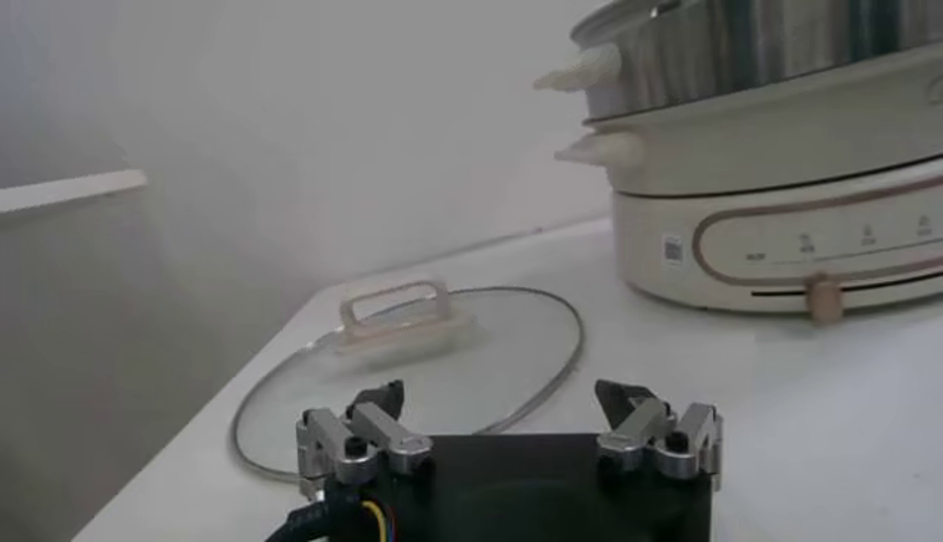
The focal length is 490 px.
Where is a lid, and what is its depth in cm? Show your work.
Location: (479, 346)
Endpoints: (241, 406), (581, 328)
Apparent size = √((581 − 241)² + (406 − 328)²) = 349 px
Physical size ≈ 29.1 cm
Depth = focal length × physical size ÷ apparent size = 490 × 29.1 ÷ 349 = 40.9 cm
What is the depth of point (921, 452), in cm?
19.8
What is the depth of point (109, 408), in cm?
84.3
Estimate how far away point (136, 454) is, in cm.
87.2
